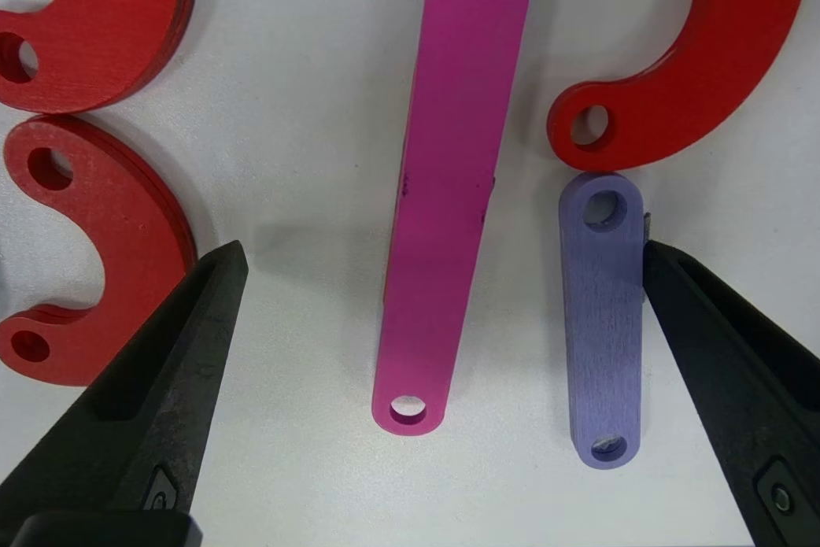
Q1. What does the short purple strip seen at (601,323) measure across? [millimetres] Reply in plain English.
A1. In reality, the short purple strip seen at (601,323) is 19mm wide.

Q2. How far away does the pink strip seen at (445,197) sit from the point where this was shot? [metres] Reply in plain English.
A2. The pink strip seen at (445,197) lies at roughly 0.113m from the camera.

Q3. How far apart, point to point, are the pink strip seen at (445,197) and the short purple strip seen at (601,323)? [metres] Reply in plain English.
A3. The estimated distance from the short purple strip seen at (601,323) to the pink strip seen at (445,197) is 0.053m.

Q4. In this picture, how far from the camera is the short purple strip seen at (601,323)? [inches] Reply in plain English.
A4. The short purple strip seen at (601,323) is at a depth of 5.1in.

